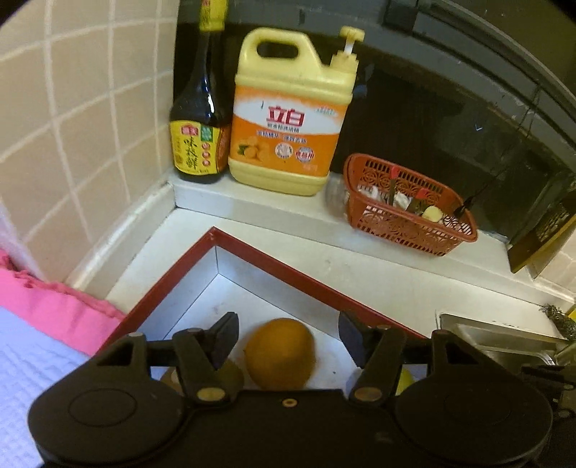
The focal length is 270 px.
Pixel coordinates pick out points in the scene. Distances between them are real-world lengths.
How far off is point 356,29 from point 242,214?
11.91 inches

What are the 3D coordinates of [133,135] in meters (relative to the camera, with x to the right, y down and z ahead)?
(-0.184, -0.134, 0.264)

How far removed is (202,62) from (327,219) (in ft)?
0.908

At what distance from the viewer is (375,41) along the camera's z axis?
25.3 centimetres

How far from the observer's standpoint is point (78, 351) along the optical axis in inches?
7.05

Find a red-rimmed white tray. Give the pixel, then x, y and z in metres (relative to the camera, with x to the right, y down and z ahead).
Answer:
[274,268], at (-0.010, 0.017, 0.215)

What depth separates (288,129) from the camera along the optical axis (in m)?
0.316

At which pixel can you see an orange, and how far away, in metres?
[280, 354], 0.175 metres

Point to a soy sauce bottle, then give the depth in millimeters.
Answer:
(200,119), 308 millimeters

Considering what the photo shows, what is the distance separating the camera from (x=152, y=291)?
7.14 inches

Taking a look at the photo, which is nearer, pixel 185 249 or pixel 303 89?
pixel 303 89

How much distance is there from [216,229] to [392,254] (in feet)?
0.905

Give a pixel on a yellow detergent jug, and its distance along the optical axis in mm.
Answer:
(288, 119), 307 mm

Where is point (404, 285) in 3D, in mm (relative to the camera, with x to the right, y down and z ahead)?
(173, 57, 369)

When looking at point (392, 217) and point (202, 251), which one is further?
point (392, 217)

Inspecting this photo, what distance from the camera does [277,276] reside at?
21.9cm

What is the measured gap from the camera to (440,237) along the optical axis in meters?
0.332

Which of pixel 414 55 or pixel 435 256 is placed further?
pixel 435 256

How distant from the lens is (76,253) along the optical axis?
226 mm

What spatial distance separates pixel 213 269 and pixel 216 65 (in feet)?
0.844

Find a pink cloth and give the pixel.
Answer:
[47, 302]

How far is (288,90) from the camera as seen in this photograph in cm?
28.0
